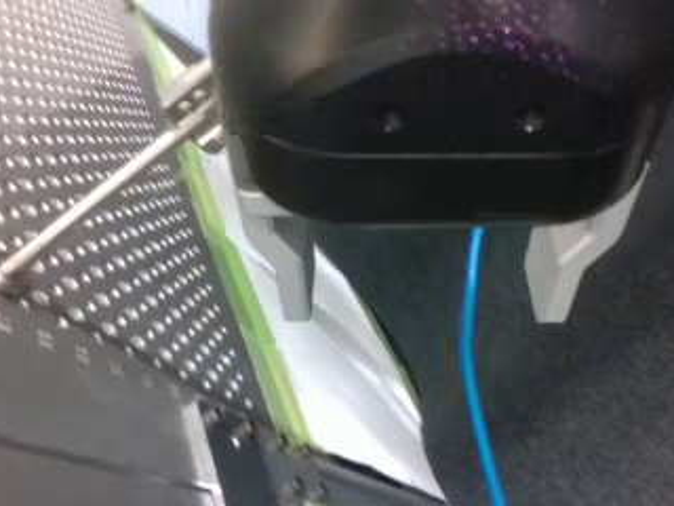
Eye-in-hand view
is pixel column 201, row 123 behind pixel column 567, row 365 depth-wise
Reply YES or NO. NO
What's the 3D distance pixel column 201, row 123 to pixel column 163, row 70? About 54.5 cm
Range to pixel column 114, row 403? About 29.1 cm
How far is pixel column 106, row 76 from me, looking through this camera? About 57.1 cm
Distance of pixel column 114, row 403 relative to pixel column 567, row 365? About 54.2 cm
Pixel column 196, row 226 and pixel column 458, row 336: which is further from the camera? Pixel column 458, row 336
